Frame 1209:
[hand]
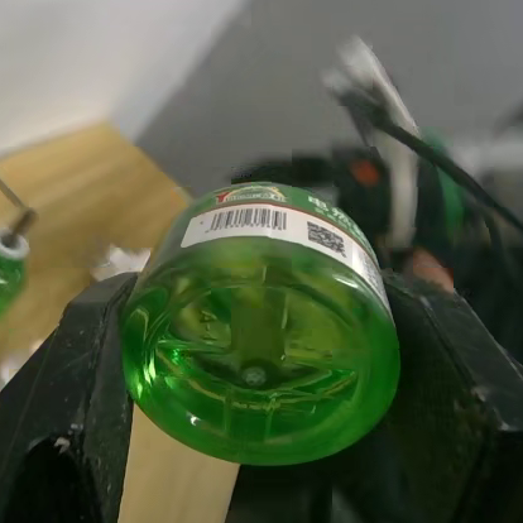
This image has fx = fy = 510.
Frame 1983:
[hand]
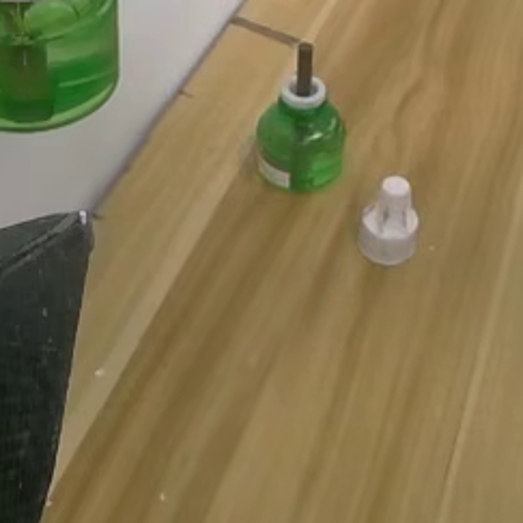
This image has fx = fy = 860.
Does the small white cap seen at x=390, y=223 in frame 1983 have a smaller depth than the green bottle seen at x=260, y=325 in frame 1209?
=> Nope
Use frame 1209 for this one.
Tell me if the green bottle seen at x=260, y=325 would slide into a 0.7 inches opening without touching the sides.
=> Nope
